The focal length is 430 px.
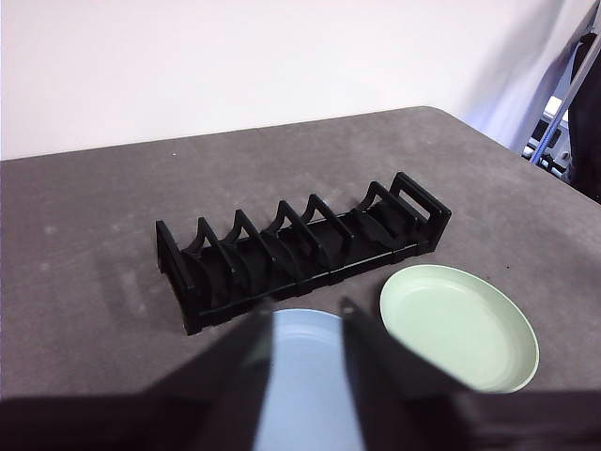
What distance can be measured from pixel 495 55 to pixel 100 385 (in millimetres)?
1240

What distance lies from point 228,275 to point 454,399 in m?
0.441

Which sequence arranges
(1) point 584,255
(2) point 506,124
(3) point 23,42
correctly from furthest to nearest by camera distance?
(2) point 506,124 → (1) point 584,255 → (3) point 23,42

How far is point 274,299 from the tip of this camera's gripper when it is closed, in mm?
406

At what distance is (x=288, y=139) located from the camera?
0.875 meters

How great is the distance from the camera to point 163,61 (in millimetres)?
713

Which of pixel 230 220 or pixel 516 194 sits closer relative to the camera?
pixel 230 220

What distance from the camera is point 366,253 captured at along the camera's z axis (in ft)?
2.055

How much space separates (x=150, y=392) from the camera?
0.077 meters

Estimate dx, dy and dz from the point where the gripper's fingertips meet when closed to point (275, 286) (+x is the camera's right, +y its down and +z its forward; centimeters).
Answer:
(-4.0, 4.8, 40.1)

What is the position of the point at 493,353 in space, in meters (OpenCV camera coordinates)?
(0.230, 0.158, 0.531)

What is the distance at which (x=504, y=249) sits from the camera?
0.705 meters

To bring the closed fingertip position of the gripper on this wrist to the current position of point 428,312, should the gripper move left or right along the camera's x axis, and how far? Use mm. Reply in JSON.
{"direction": "right", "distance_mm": 161}

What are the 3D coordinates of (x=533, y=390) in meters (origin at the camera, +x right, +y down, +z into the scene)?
(0.264, 0.192, 0.500)

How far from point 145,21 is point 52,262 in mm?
389

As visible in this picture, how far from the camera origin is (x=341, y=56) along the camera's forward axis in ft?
2.978

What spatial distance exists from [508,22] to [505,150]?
0.396 meters

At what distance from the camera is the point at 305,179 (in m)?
0.770

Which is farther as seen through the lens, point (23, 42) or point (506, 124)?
point (506, 124)

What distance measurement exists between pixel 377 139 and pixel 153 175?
1.596 ft

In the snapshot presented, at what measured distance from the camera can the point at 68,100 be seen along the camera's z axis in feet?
2.189

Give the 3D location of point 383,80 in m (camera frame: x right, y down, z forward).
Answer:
(0.181, -0.348, 1.018)

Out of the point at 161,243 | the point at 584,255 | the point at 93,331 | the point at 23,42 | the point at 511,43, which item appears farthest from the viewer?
the point at 511,43

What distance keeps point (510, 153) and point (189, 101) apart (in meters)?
0.724

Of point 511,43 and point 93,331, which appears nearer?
point 93,331

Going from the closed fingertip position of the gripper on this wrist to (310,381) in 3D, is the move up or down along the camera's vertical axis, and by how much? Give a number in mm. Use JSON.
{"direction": "down", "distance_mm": 138}

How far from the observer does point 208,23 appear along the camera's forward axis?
0.713 m
